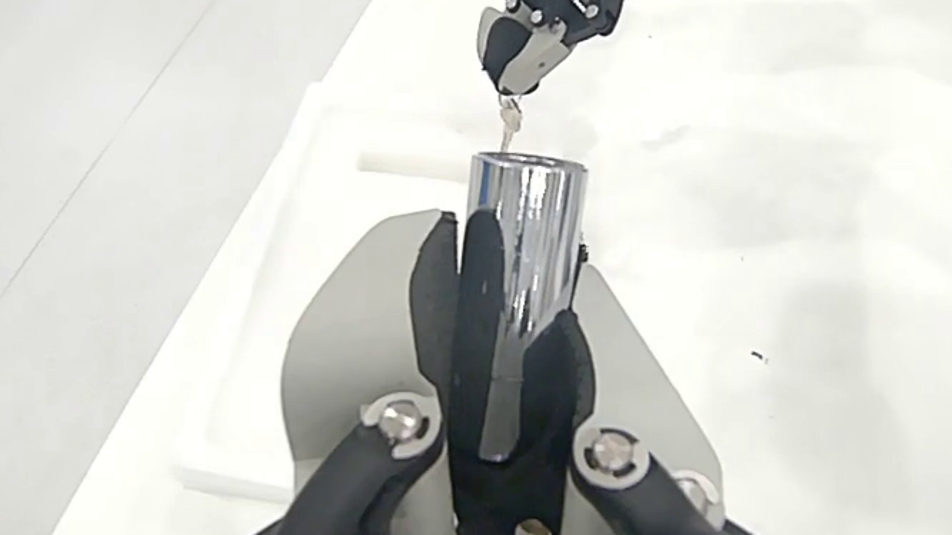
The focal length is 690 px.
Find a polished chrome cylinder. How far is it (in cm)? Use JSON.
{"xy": [526, 202], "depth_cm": 11.8}
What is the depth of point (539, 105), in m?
0.58
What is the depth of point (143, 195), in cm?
127.2
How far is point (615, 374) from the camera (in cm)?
10.5
